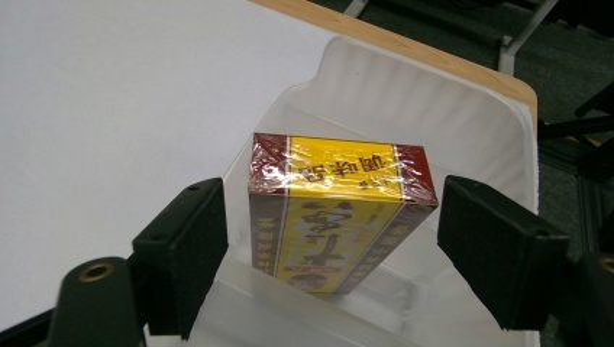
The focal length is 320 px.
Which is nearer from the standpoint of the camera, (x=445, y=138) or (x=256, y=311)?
(x=256, y=311)

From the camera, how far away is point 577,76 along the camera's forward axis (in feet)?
5.075

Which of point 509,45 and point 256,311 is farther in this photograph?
point 509,45

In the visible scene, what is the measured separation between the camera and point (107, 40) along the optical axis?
293mm

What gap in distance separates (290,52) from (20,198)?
0.826ft

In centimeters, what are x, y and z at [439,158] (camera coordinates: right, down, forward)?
(9.4, -1.0, 22.1)

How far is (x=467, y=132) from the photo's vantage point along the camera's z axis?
204 mm

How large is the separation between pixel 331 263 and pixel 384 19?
1685mm

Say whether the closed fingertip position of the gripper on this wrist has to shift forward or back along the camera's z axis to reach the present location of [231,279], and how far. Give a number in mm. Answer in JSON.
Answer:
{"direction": "forward", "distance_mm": 68}

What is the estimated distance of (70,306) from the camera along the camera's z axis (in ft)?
0.170

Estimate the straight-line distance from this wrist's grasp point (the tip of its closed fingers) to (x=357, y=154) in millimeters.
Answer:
17

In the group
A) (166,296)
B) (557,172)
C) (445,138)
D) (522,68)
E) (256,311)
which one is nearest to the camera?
(166,296)

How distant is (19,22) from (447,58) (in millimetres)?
448

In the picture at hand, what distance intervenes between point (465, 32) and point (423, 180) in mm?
1861

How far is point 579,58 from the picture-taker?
1.639 m

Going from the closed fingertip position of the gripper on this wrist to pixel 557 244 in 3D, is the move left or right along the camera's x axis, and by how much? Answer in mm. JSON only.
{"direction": "right", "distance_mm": 42}

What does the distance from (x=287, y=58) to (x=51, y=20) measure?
0.738ft

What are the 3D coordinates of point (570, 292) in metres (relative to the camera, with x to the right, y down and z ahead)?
(0.052, 0.024, 0.062)

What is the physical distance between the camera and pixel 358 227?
0.374 feet

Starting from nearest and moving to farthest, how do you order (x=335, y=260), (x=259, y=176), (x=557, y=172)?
(x=259, y=176) < (x=335, y=260) < (x=557, y=172)

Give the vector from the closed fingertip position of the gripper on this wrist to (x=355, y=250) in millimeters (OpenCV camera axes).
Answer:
(12, 26, 21)

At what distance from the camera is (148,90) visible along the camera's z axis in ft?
0.885

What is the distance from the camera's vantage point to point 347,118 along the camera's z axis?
0.234 m

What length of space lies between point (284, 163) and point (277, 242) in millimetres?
40

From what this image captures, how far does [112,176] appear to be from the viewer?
0.224 metres

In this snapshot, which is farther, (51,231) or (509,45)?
(509,45)

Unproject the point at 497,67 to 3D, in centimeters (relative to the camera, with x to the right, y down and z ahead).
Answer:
(91.6, -50.9, 150.0)
